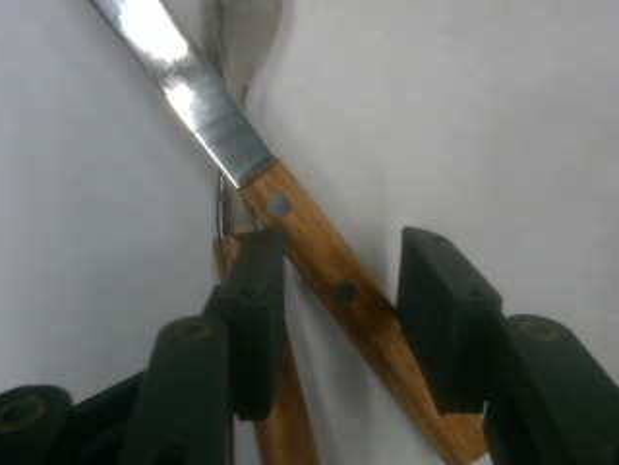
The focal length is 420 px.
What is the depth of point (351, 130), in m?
0.119
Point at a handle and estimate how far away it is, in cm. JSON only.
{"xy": [318, 250], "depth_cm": 10.9}
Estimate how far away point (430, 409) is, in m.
0.104
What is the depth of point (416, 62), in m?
0.118
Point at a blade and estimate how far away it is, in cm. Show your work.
Location: (142, 22)
Endpoints: (164, 94), (206, 62)
Size in the image = √((206 − 164)² + (94 − 62)²) = 53 px
Actual size ≈ 1.3 cm
Distance = focal length × actual size ÷ size in the image = 420 × 1.3 ÷ 53 = 10.3 cm
